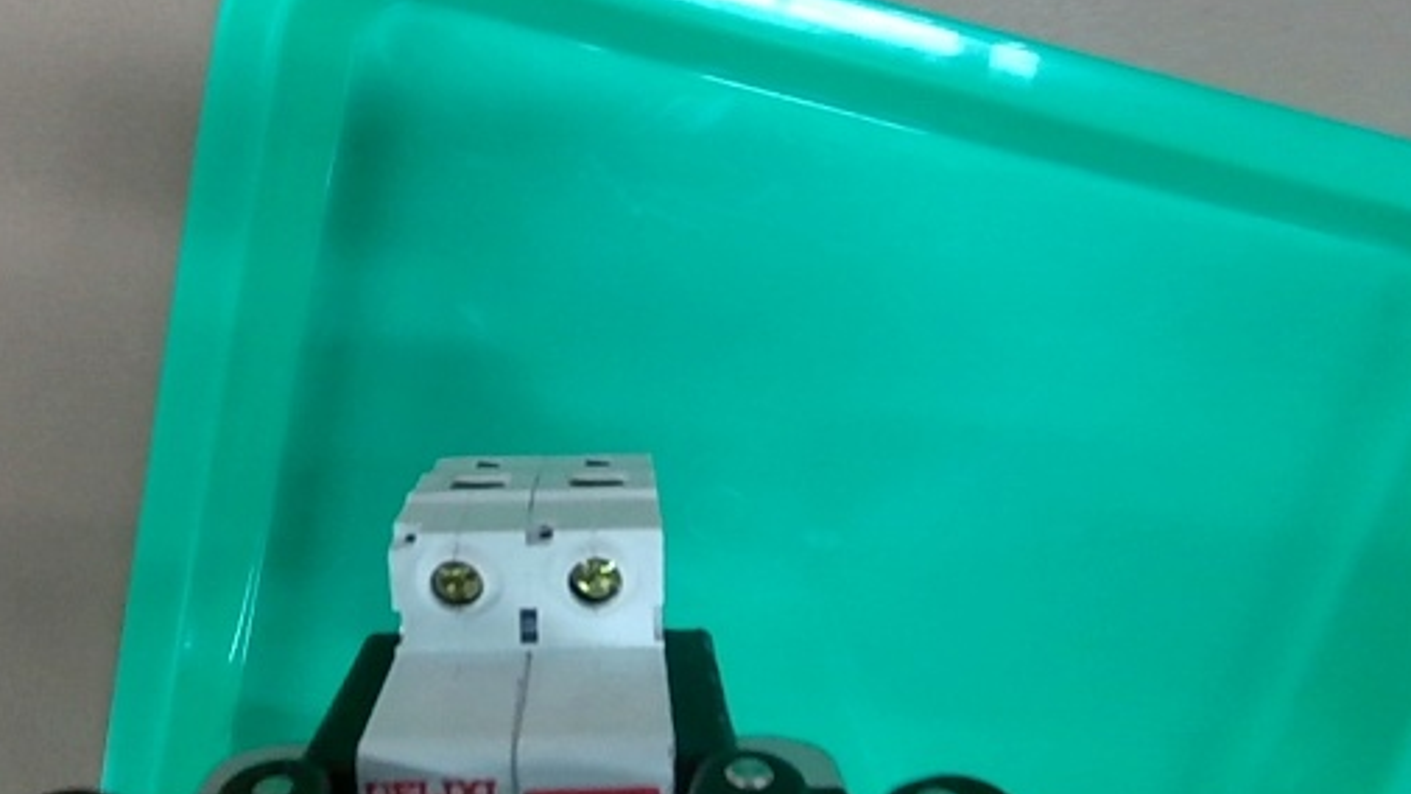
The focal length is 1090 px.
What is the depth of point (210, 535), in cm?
25.4
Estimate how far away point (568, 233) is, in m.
0.261
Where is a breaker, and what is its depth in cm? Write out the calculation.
Location: (518, 750)
Edges: (375, 708), (669, 708)
Apparent size = 669 − 375 = 294 px
Actual size ≈ 3.6 cm
Depth = focal length × actual size / apparent size = 1090 × 3.6 / 294 = 13.3 cm
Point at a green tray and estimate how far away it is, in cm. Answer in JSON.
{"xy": [1051, 376], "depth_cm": 27.1}
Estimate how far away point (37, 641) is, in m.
0.287
